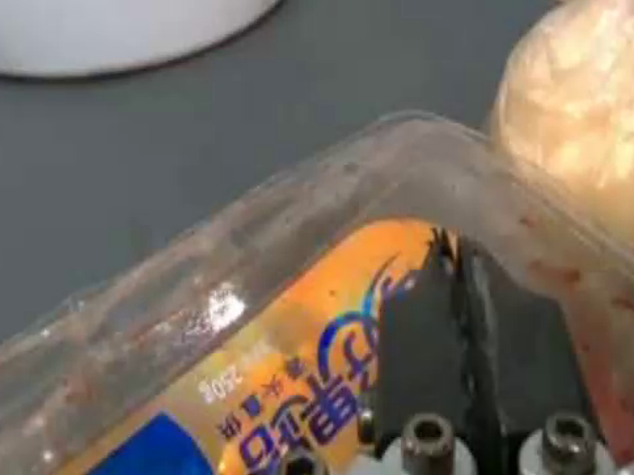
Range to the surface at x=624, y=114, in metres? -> 0.167
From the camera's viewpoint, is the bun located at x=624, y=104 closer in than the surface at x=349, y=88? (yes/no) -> yes
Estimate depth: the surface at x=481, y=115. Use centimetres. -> 26.6
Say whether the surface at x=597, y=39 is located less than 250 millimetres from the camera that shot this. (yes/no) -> yes
